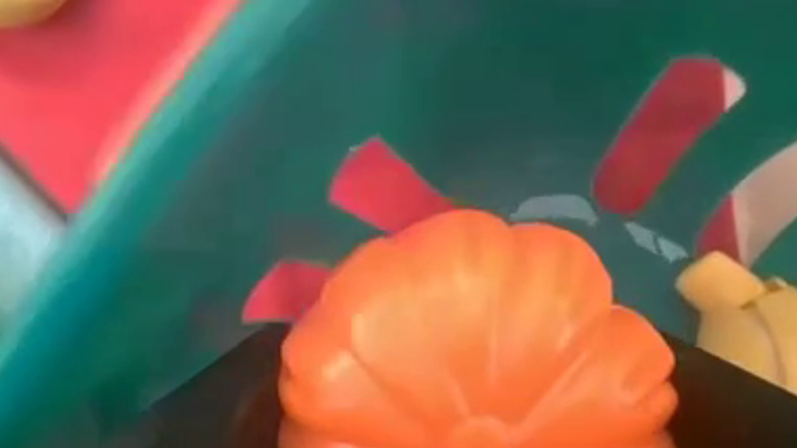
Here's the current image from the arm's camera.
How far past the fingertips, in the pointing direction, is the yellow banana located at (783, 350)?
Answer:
1.8 cm
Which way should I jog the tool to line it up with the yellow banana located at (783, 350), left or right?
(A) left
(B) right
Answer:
B
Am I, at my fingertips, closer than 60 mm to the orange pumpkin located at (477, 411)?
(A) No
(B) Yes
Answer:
B
